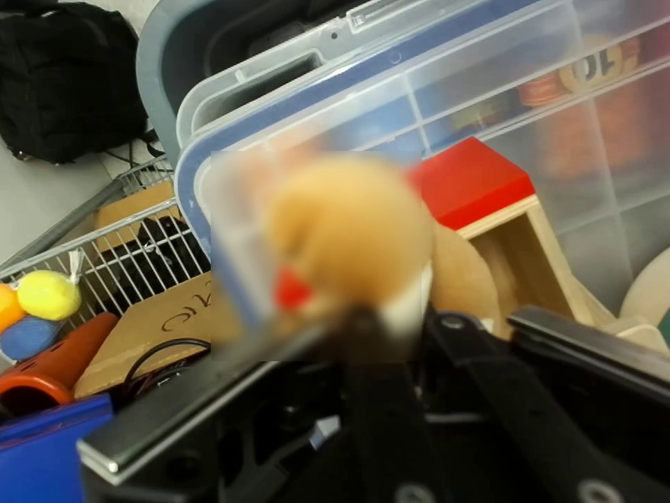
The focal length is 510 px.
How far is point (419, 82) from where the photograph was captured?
0.928ft

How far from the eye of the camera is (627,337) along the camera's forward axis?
214 mm

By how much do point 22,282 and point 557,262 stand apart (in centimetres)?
67.5

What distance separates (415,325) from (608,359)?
4.5cm

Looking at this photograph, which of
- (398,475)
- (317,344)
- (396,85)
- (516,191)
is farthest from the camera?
(396,85)

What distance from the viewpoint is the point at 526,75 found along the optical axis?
28.5 centimetres

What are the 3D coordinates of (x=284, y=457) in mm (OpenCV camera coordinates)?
(-11, 46, 113)

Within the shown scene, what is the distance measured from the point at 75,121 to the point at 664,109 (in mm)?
978

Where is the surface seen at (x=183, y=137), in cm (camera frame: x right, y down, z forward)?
(-10.7, -8.0, 35.2)

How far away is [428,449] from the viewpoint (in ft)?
0.263

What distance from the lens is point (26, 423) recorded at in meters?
0.450

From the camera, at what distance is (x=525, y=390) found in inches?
3.93

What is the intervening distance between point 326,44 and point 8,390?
47.7cm

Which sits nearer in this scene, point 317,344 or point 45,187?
point 317,344

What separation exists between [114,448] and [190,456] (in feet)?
0.042

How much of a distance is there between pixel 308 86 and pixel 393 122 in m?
0.052

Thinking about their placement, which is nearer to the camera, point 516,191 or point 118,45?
point 516,191

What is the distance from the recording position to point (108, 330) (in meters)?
0.674

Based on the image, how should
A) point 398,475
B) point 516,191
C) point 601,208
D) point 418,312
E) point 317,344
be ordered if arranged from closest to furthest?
point 398,475 < point 317,344 < point 418,312 < point 516,191 < point 601,208

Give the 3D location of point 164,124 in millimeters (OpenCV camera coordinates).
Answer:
(-122, -90, 356)

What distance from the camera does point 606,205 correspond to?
0.317m

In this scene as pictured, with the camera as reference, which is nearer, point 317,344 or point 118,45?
point 317,344

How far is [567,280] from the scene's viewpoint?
0.215 metres
